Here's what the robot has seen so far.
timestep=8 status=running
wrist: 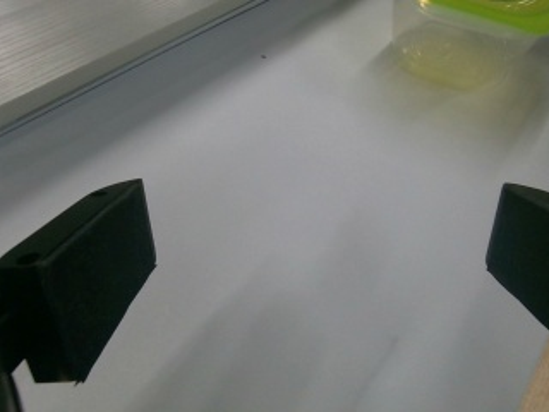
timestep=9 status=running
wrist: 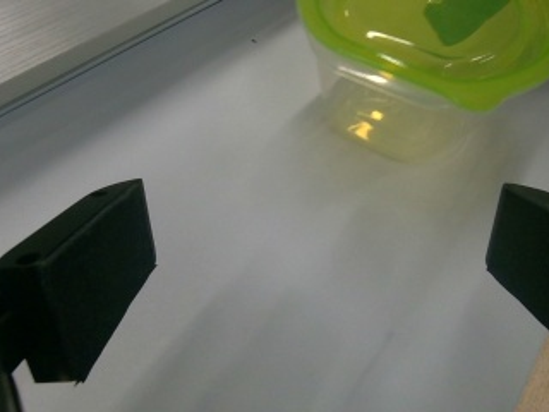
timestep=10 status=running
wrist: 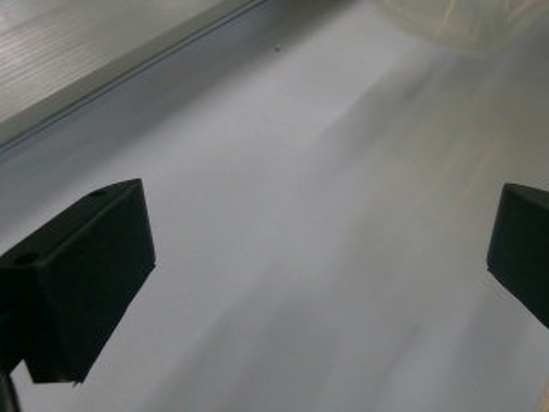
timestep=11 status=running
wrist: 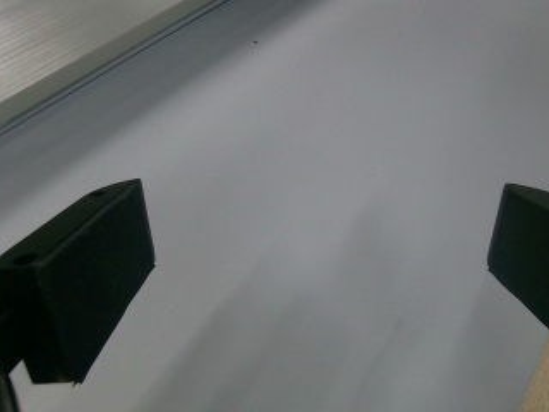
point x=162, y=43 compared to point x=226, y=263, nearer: Point x=226, y=263.
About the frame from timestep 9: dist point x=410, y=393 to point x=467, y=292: 0.046 meters.
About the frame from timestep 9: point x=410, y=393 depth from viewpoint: 0.120 meters.
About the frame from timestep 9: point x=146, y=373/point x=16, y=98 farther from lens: Point x=16, y=98.
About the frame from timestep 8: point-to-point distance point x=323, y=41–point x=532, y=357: 0.208 meters.
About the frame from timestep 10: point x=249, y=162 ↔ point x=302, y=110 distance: 0.045 meters.
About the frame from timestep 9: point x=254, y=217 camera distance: 0.156 meters.
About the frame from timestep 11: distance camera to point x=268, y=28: 0.231 meters.
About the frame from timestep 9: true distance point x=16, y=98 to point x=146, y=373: 0.142 meters.
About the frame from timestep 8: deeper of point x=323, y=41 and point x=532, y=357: Point x=323, y=41.
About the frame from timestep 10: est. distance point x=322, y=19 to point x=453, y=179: 0.145 meters.
